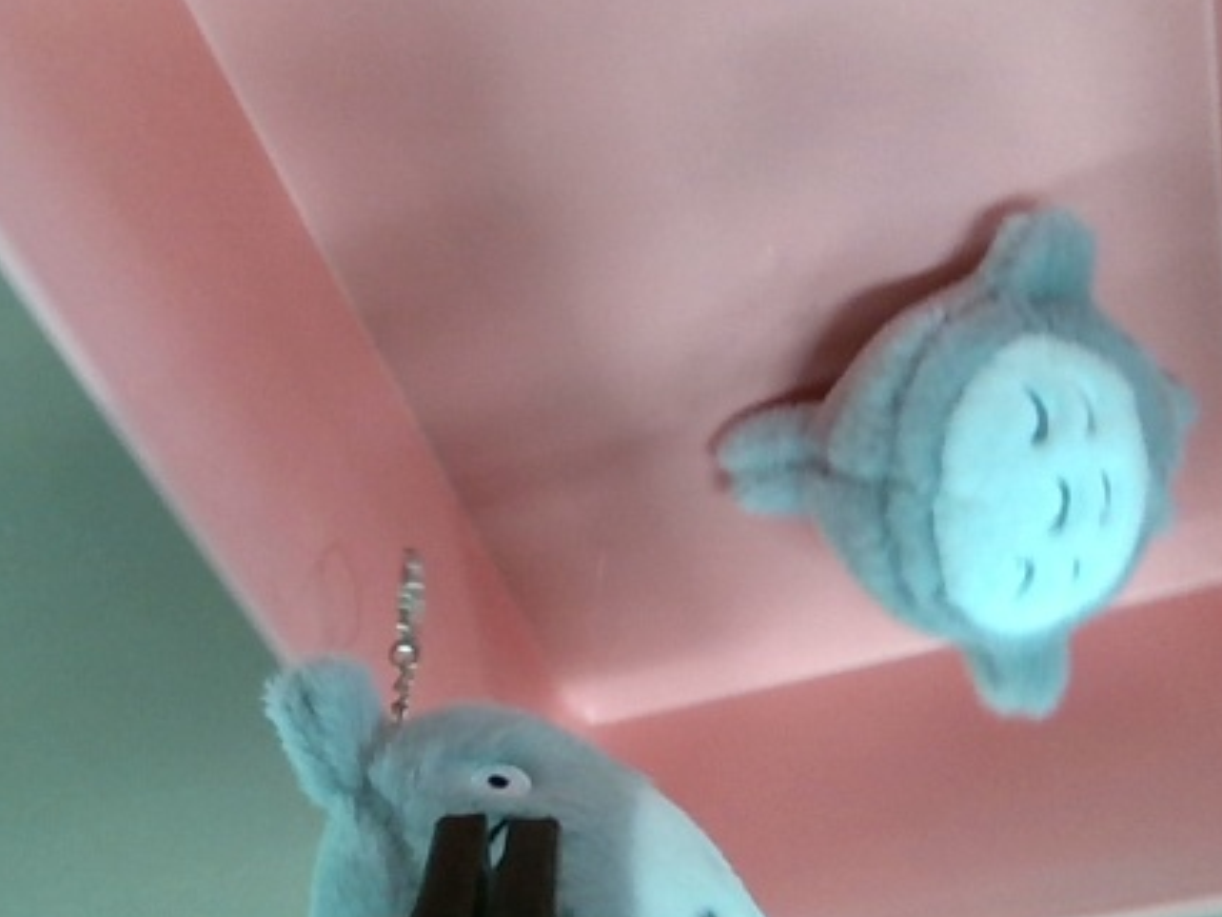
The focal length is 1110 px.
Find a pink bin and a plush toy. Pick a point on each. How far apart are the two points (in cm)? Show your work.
Pink bin: pixel (432, 141), depth ≈ 27.1 cm
Plush toy: pixel (983, 467), depth ≈ 24.2 cm
Difference across the image ≈ 14.8 cm
Depth difference = 27.1 − 24.2 = 2.9 cm
Total distance = √(difference across the image² + depth difference²) = √(14.8² + 2.9²) = 15.1 cm
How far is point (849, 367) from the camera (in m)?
0.28
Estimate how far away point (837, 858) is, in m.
0.32
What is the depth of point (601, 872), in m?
0.14
